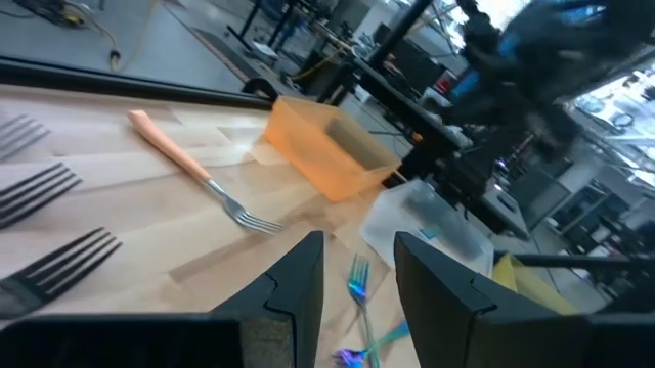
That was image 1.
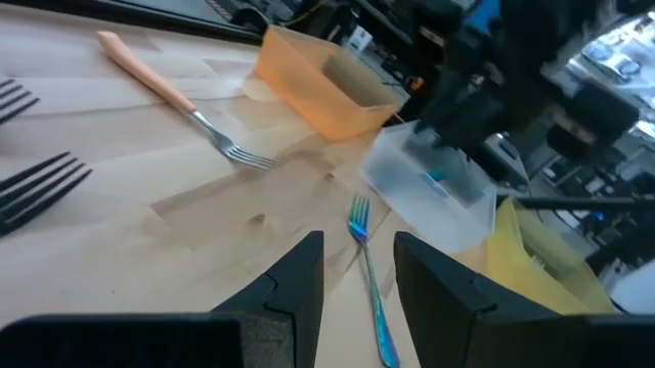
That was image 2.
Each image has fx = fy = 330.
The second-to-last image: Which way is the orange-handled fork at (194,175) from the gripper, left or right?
left

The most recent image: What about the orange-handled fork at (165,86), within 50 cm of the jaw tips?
yes

